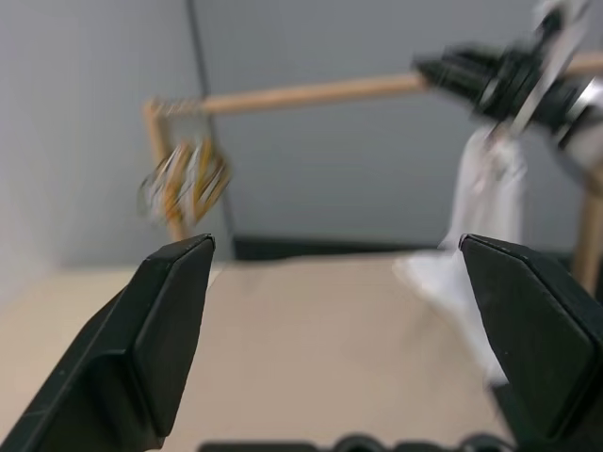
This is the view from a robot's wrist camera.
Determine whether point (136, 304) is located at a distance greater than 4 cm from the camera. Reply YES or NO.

YES

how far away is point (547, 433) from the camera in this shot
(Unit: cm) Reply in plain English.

The z-distance from the camera to point (547, 433) is 6.8 cm.

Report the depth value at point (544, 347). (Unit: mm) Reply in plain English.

Along the camera's viewing axis, point (544, 347) is 70 mm out.

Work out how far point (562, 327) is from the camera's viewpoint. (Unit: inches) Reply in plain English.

The camera sees point (562, 327) at a depth of 2.6 in.

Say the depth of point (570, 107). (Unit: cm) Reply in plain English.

The range from the camera to point (570, 107) is 30.5 cm.

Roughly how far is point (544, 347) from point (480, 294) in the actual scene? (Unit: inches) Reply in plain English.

Point (544, 347) and point (480, 294) sit about 1.0 in from each other.

